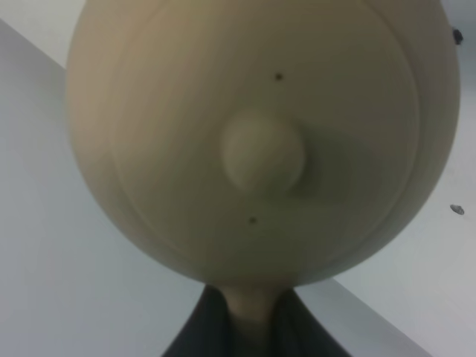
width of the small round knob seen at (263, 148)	0.6 in
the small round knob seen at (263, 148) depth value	3.3 in
